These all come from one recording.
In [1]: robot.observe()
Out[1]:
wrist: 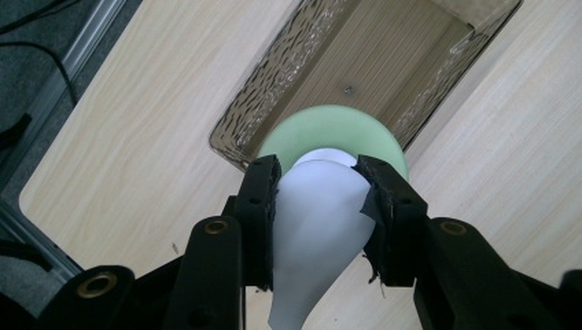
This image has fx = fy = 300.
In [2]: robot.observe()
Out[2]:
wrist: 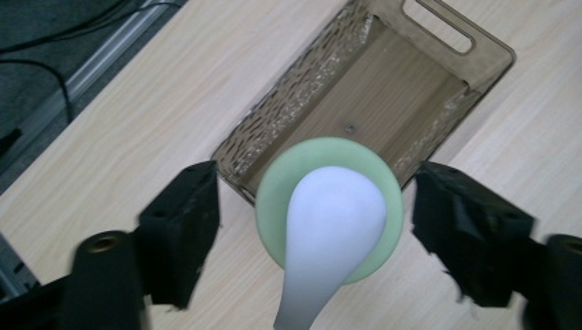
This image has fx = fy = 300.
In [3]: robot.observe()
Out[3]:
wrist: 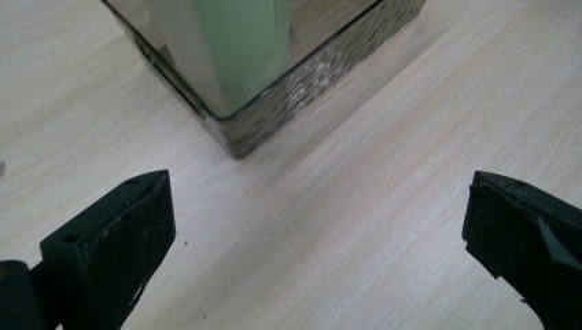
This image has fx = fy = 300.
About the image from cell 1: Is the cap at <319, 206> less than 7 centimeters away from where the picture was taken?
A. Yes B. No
B

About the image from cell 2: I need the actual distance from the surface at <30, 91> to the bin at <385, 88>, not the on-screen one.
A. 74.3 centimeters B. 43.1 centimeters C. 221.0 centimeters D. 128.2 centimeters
D

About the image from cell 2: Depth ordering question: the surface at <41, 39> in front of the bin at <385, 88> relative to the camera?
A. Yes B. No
B

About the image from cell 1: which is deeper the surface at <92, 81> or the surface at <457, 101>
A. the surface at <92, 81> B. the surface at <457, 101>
A

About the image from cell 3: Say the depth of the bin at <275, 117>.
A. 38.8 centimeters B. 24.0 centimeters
B

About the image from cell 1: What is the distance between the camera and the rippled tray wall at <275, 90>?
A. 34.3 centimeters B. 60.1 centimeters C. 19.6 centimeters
A

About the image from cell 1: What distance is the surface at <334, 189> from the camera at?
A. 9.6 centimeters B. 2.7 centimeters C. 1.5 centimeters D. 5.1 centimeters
A

